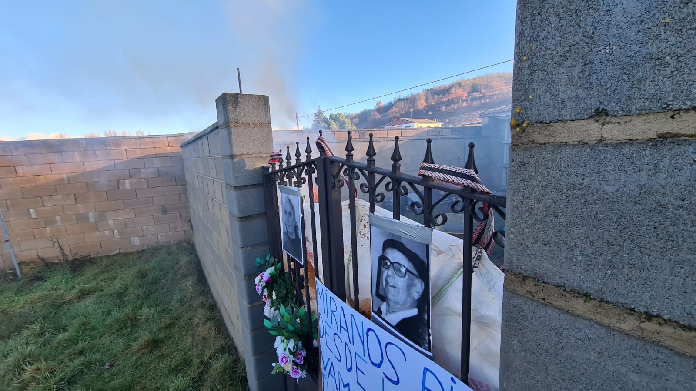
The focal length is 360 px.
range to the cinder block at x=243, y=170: 2.08 m
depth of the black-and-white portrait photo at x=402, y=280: 1.22 m
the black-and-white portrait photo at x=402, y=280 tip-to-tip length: 0.43 m
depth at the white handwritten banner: 1.35 m
